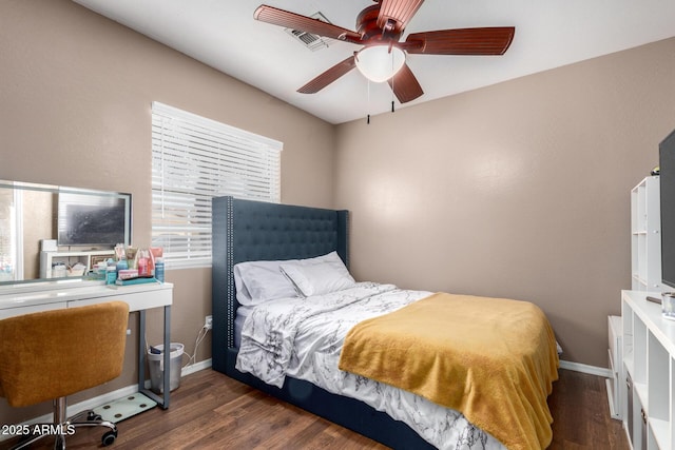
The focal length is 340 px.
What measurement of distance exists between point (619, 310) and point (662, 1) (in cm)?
220

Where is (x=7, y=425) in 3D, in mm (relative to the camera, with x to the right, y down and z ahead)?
(-1890, 1149, 1935)

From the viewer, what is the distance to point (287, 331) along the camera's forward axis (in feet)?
7.72

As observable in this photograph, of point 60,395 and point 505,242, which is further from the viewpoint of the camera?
point 505,242

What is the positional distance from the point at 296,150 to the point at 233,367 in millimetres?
2392

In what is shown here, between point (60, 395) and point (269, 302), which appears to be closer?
point (60, 395)

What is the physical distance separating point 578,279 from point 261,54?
329 centimetres

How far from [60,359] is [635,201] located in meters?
3.76

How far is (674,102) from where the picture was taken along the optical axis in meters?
2.57

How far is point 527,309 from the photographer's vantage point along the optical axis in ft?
8.41

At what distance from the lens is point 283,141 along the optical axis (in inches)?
148

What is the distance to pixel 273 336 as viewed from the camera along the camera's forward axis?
2428 millimetres

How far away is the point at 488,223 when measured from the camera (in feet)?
10.9

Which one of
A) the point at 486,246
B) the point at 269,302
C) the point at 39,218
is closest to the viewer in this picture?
the point at 39,218

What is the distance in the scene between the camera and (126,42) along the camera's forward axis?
247 centimetres

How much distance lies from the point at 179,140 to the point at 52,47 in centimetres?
94

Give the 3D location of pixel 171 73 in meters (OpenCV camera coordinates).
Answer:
(-1.35, -1.24, 2.75)

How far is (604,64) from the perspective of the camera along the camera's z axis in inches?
110

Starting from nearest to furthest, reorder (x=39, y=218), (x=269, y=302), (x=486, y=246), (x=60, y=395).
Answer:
(x=60, y=395), (x=39, y=218), (x=269, y=302), (x=486, y=246)

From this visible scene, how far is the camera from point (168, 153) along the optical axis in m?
2.75

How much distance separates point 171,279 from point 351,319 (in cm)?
154

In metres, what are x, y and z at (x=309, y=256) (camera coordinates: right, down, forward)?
(-0.32, 0.36, 3.83)

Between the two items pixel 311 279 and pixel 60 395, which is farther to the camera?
pixel 311 279
